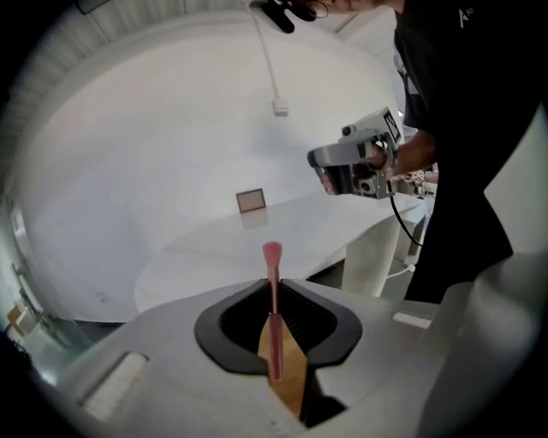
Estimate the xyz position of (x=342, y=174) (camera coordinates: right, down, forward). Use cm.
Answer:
(12.0, -7.4, 20.5)

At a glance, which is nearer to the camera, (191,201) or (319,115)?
(191,201)

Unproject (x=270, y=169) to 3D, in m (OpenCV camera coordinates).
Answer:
(-0.020, -0.278, 0.733)

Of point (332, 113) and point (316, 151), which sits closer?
point (316, 151)

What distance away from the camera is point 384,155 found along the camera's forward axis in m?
0.16

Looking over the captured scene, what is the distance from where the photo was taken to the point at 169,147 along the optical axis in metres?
0.53

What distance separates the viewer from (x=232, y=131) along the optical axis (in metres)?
0.62

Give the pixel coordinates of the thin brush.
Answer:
(272, 299)

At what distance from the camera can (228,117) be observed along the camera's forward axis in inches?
23.31

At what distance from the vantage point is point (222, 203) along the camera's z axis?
2.257 ft

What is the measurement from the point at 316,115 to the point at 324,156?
0.91m

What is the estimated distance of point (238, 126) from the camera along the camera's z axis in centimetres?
62.2

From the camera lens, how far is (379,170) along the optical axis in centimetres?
17.1

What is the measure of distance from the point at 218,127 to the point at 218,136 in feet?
0.18

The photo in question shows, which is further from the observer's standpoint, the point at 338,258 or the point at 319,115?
the point at 338,258

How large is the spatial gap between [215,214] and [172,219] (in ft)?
0.82

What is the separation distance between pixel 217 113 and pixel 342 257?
144.4 centimetres

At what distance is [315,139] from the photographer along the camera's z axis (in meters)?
0.78
